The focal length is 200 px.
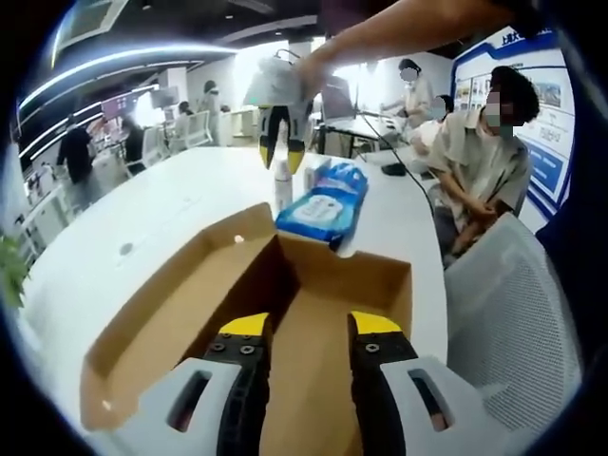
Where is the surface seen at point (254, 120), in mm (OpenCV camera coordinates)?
(-1314, -2433, 4007)

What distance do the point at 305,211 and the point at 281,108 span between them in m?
0.188

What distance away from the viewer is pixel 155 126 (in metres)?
1.723

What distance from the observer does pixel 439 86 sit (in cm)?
274.9

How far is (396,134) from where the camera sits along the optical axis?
186.0cm

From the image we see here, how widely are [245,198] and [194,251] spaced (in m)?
0.223

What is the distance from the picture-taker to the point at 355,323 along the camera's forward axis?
0.314ft

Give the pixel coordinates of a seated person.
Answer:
[484, 161]

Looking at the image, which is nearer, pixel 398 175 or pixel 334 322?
pixel 334 322

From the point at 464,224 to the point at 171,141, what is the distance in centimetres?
374.0

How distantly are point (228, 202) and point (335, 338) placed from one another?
1.259ft

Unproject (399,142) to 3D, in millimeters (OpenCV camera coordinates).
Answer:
(916, -877, 1814)

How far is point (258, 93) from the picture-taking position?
0.222 meters

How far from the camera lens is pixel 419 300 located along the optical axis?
0.250 meters

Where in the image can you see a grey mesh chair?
(513, 314)

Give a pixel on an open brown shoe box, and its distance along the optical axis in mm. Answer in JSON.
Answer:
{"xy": [285, 284], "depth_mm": 254}

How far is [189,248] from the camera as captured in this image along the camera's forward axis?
27.1 centimetres

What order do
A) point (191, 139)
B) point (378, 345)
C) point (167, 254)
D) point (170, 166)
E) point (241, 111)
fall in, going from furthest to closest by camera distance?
point (241, 111) → point (191, 139) → point (170, 166) → point (167, 254) → point (378, 345)

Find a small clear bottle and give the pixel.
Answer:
(282, 185)

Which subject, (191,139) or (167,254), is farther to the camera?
(191,139)

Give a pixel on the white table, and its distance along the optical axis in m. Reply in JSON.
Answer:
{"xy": [180, 210], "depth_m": 0.425}

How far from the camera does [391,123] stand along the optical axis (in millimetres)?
1866
